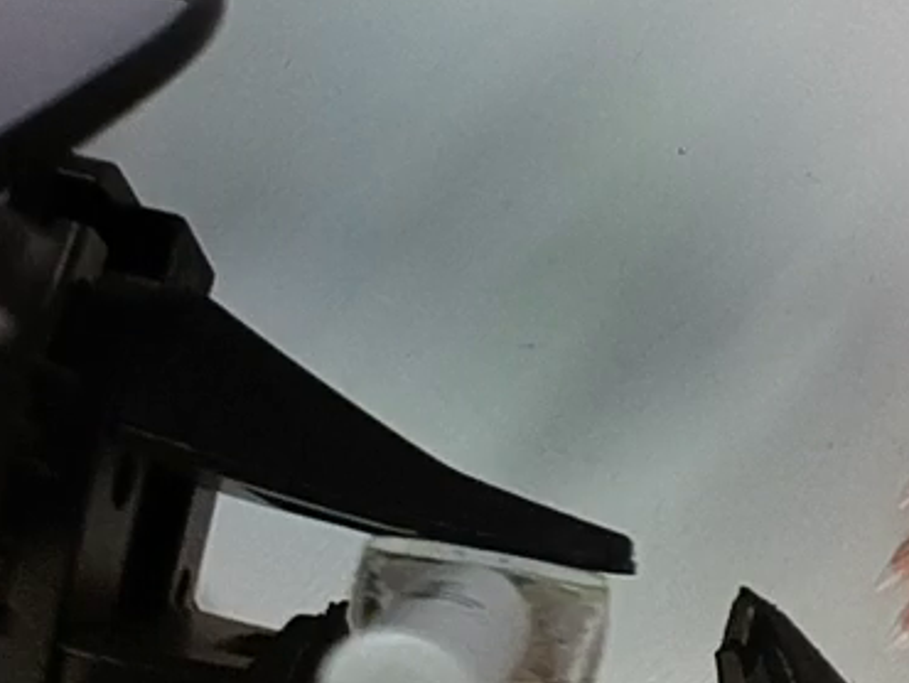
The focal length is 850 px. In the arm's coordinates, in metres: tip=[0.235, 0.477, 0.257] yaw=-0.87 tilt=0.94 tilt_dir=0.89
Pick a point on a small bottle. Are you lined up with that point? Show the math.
Small bottle: pixel (512, 647)
Spot straight below the gripper: (590, 635)
Error right in the image: about -0.007 m
Error up in the image: about -0.001 m
Image right, in the arm's axes = (cos(yaw), sin(yaw)) = (cos(-0.87), sin(-0.87)) = (0.645, -0.764)
Image up, in the arm's axes = (-sin(yaw), cos(yaw)) = (0.764, 0.645)
Move = error right * image right + error up * image up = -0.007 * (0.645, -0.764) + (-0.001) * (0.764, 0.645) = (-0.005, 0.005) m
New position = tip + move = (0.235, 0.477) + (-0.005, 0.005) = (0.230, 0.482) m
Distance to move = sqrt((-0.005)^2 + 0.005^2) = 0.007 m
Lined up (within 0.02 m)? 0.007 < 0.02, so yes
